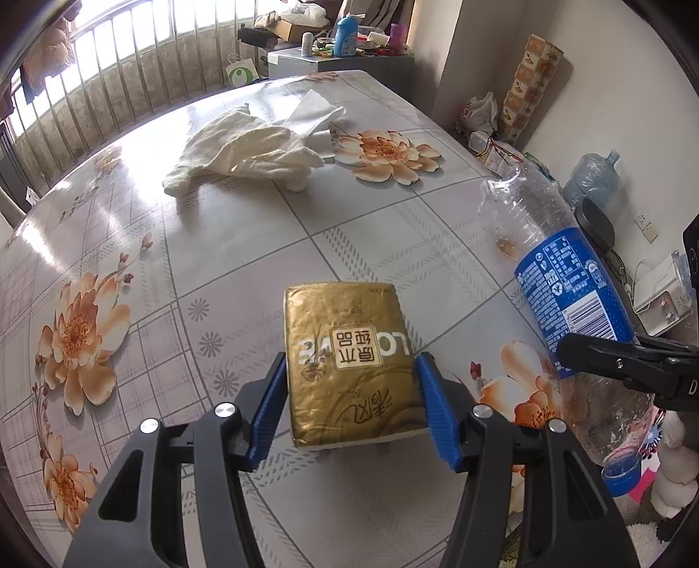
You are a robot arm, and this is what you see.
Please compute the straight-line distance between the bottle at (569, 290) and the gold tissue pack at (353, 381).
Approx. 12.8 centimetres

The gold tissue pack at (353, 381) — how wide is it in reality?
Approx. 5.0 centimetres

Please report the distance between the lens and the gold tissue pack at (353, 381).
Approx. 9.6 centimetres

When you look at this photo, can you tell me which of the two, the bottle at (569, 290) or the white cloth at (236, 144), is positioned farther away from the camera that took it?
The white cloth

